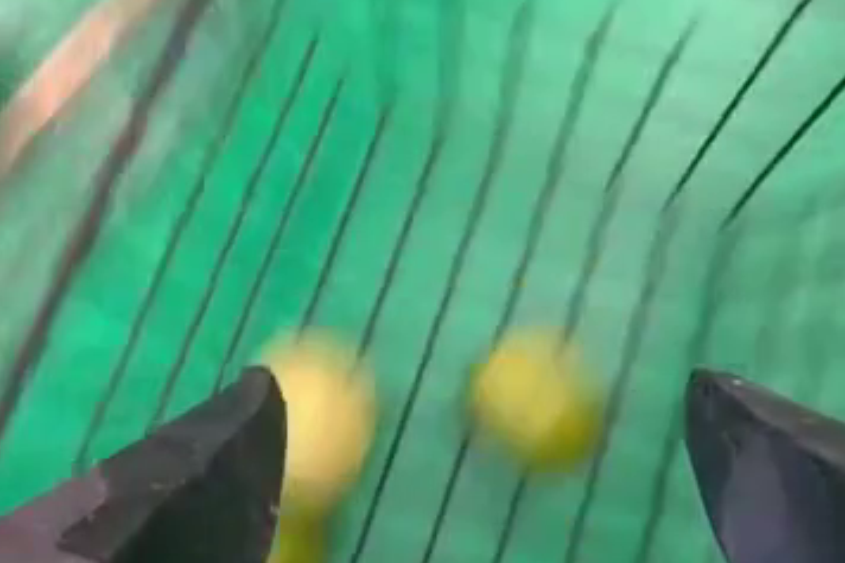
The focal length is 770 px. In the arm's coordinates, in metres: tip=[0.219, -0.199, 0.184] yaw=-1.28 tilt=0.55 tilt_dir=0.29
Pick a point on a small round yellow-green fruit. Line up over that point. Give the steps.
Small round yellow-green fruit: pixel (532, 386)
Where the gripper would land: (447, 416)
Offset right in the picture ~ 0.030 m
Offset up in the picture ~ 0.010 m
Picture right, in the arm's axes = (cos(yaw), sin(yaw)) = (cos(-1.28), sin(-1.28)) = (0.287, -0.958)
Picture up, in the arm's axes = (-sin(yaw), cos(yaw)) = (0.958, 0.287)
Move = offset right * picture right + offset up * picture up = 0.030 * (0.287, -0.958) + 0.010 * (0.958, 0.287) = (0.018, -0.026) m
New position = tip + move = (0.219, -0.199) + (0.018, -0.026) = (0.237, -0.225) m
Length of the move = sqrt(0.018**2 + (-0.026)**2) = 0.032 m
Already lined up (within 0.02 m)? 0.032 >= 0.02, so no
